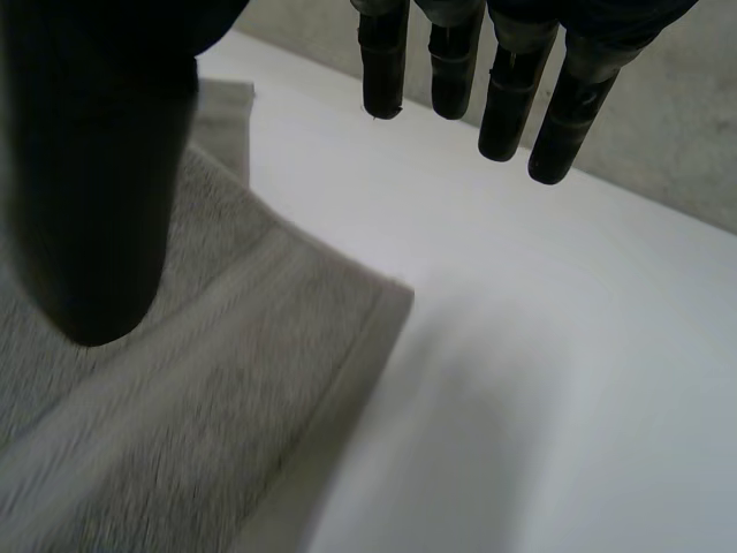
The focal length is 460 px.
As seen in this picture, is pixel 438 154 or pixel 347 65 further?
pixel 347 65

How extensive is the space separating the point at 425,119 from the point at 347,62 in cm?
20.8

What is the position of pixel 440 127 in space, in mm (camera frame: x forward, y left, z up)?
(642, -108, 206)

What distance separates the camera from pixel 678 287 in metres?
0.42

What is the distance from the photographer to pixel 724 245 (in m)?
0.52

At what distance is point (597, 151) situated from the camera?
0.60 m

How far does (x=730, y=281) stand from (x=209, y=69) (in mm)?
702

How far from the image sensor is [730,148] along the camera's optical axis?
52.5 centimetres

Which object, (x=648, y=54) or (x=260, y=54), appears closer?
(x=648, y=54)

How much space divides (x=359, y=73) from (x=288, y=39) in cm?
16.6

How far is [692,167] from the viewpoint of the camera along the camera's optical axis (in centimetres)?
55.2

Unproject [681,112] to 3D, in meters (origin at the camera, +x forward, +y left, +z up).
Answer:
(0.538, -0.379, 0.192)

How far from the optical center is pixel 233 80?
63.8 cm

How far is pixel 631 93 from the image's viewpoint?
558 millimetres

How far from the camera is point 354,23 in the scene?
73.1 cm

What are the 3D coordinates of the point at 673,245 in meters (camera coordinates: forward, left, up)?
(0.489, -0.335, 0.029)

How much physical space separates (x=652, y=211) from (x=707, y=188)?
7.7cm

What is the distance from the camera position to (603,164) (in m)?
0.61

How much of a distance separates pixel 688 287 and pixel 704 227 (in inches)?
6.89

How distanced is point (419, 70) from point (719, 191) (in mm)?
435

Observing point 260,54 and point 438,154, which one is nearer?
point 438,154
